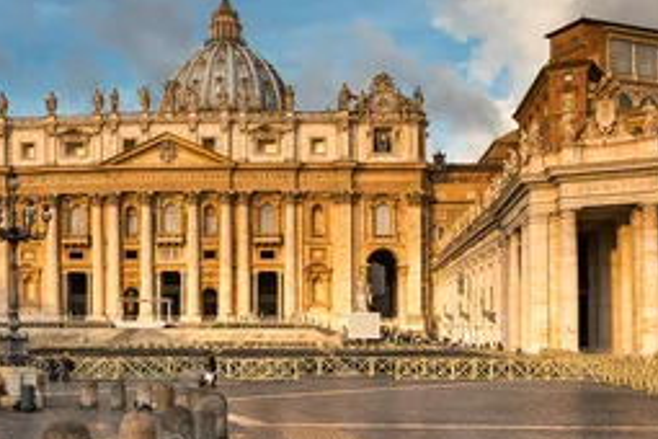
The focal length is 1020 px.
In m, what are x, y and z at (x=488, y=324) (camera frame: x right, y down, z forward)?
(9.07, 6.06, 60.05)

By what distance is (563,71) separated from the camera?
196ft

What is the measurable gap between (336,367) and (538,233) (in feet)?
35.7

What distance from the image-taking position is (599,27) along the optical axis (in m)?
61.7

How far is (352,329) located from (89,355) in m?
17.5

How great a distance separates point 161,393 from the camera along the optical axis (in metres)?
22.5

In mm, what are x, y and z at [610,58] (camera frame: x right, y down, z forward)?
(15935, -9172, 61508)

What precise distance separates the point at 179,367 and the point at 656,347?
18332 mm

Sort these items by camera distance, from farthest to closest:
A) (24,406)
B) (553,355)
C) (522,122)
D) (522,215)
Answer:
(522,122)
(522,215)
(553,355)
(24,406)

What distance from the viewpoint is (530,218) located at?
4379cm

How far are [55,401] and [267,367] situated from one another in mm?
12036

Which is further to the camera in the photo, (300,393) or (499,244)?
(499,244)

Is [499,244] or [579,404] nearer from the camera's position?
[579,404]

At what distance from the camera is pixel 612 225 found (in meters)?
47.6

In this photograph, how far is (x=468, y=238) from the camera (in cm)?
6970

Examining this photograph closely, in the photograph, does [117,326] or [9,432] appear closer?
[9,432]

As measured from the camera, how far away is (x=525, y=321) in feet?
146

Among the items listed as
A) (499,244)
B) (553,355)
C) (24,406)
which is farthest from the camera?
(499,244)

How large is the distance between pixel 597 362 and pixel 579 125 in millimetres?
13972

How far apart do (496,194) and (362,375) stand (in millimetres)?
21744

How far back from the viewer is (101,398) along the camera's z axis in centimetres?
2521

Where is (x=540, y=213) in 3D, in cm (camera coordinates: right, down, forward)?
(853, -21, 4314)

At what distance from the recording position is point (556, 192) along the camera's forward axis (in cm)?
4270
